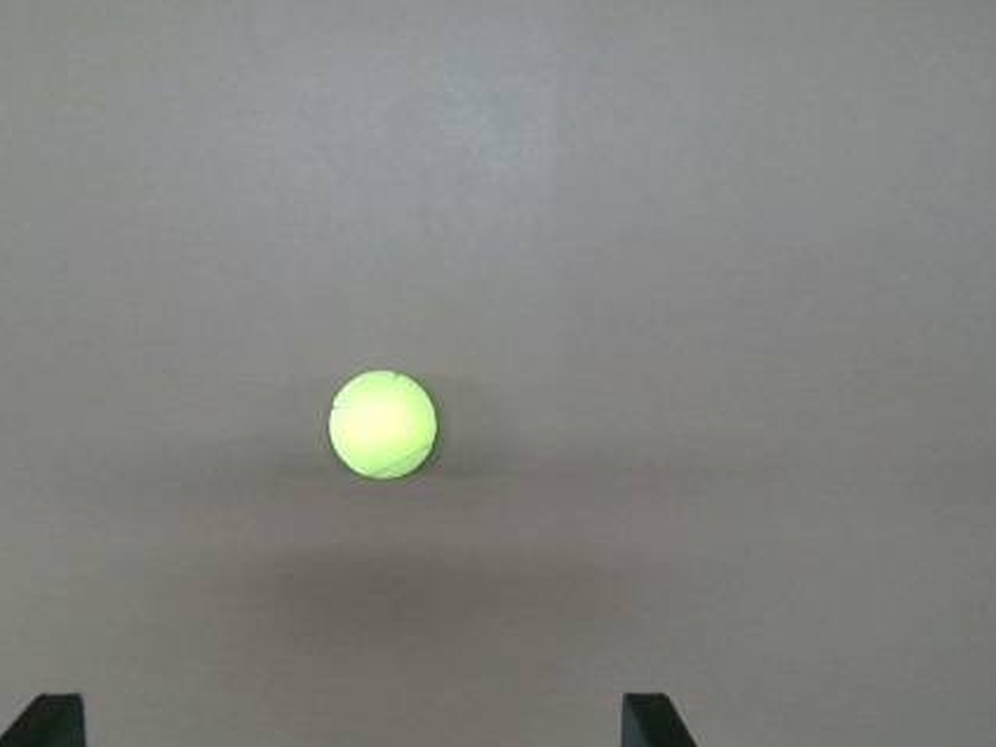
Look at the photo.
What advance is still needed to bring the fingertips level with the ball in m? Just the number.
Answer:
0.377
